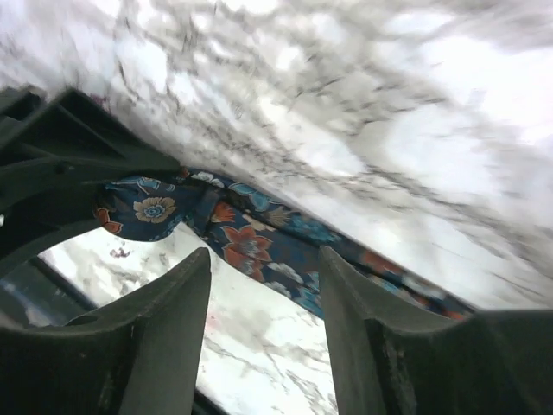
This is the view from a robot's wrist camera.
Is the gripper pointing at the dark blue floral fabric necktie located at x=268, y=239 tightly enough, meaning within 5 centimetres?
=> nope
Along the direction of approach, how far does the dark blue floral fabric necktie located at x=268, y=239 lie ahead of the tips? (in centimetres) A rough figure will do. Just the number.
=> 5
